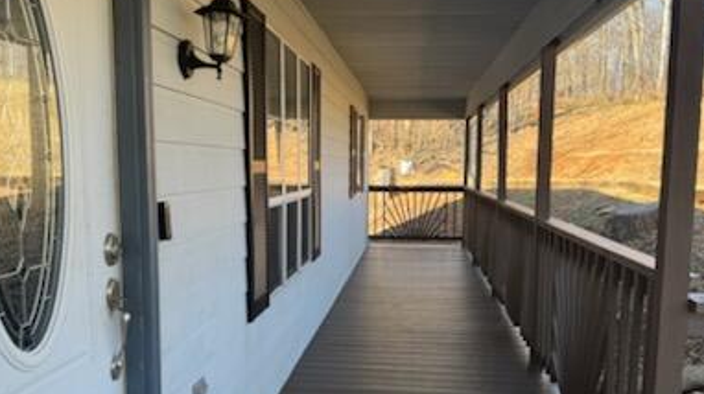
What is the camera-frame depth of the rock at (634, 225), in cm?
374.4
